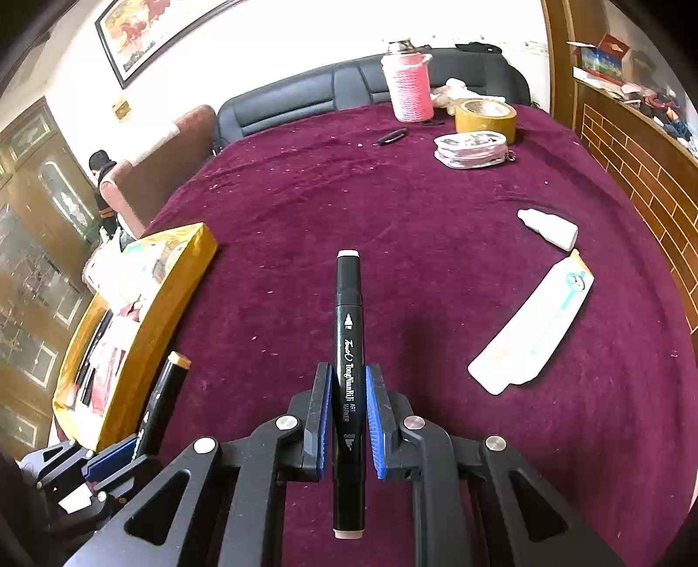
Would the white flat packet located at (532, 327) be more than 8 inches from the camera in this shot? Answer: No
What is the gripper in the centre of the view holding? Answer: It is holding a black marker upright between its jaws.
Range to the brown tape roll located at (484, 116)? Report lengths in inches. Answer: About 11.4 inches from the camera.
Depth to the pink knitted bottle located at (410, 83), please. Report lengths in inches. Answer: Roughly 13.7 inches from the viewpoint.
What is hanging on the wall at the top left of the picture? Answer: It is a framed picture.
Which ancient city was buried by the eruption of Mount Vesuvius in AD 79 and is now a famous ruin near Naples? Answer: The city was Pompeii.
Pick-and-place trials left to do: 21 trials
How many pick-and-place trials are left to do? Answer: There are 21 trials left to do.
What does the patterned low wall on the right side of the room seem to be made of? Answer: Brick or brick-like tiles
